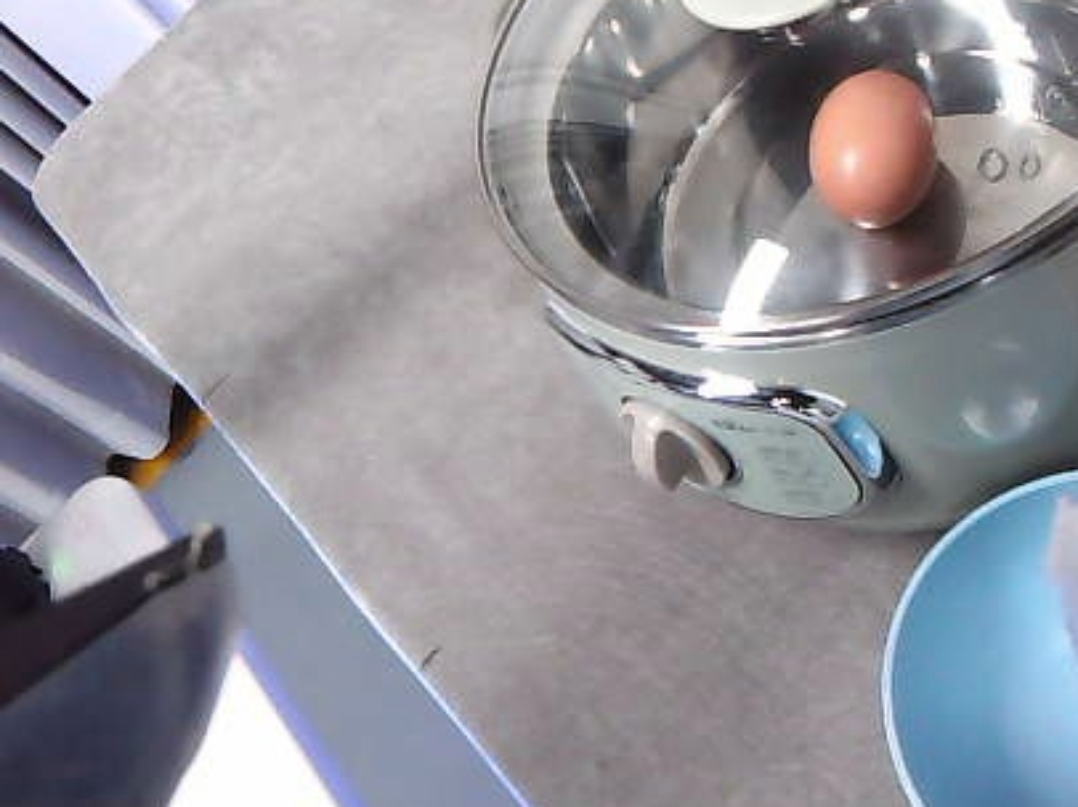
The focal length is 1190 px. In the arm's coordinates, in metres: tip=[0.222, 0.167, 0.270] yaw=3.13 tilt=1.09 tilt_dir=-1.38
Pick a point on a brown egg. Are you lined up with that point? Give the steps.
Brown egg: pixel (874, 147)
Where the gripper would land if lowered vertically: below the picture
Error right in the picture ≈ 0.014 m
Error up in the picture ≈ 0.221 m
Picture right, in the arm's axes = (cos(yaw), sin(yaw)) = (cos(3.13), sin(3.13)) = (-1.000, 0.012)
Picture up, in the arm's axes = (-sin(yaw), cos(yaw)) = (-0.012, -1.000)
Move = error right · picture right + error up · picture up = 0.014 · (-1.000, 0.012) + 0.221 · (-0.012, -1.000) = (-0.017, -0.221) m
Goal = tip + move = (0.222, 0.167) + (-0.017, -0.221) = (0.205, -0.054) m
Length of the move = √((-0.017)² + (-0.221)²) = 0.222 m
Lined up (within 0.02 m)? 0.222 ≥ 0.02, so no
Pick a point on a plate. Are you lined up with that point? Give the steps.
Plate: pixel (997, 718)
Where the gripper would land if lowered vertically: below the picture
Error right in the picture ≈ 0.012 m
Error up in the picture ≈ 0.066 m
Picture right, in the arm's axes = (cos(yaw), sin(yaw)) = (cos(3.13), sin(3.13)) = (-1.000, 0.012)
Picture up, in the arm's axes = (-sin(yaw), cos(yaw)) = (-0.012, -1.000)
Move = error right · picture right + error up · picture up = 0.012 · (-1.000, 0.012) + 0.066 · (-0.012, -1.000) = (-0.013, -0.066) m
Goal = tip + move = (0.222, 0.167) + (-0.013, -0.066) = (0.209, 0.101) m
Length of the move = √((-0.013)² + (-0.066)²) = 0.067 m
Lined up (within 0.02 m)? 0.067 ≥ 0.02, so no
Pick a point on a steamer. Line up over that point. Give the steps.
Steamer: pixel (930, 335)
Where the gripper would land if lowered vertically: below the picture
Error right in the picture ≈ 0.024 m
Error up in the picture ≈ 0.121 m
Picture right, in the arm's axes = (cos(yaw), sin(yaw)) = (cos(3.13), sin(3.13)) = (-1.000, 0.012)
Picture up, in the arm's axes = (-sin(yaw), cos(yaw)) = (-0.012, -1.000)
Move = error right · picture right + error up · picture up = 0.024 · (-1.000, 0.012) + 0.121 · (-0.012, -1.000) = (-0.025, -0.121) m
Goal = tip + move = (0.222, 0.167) + (-0.025, -0.121) = (0.197, 0.046) m
Length of the move = √((-0.025)² + (-0.121)²) = 0.124 m
Lined up already (within 0.02 m)? 0.124 ≥ 0.02, so no
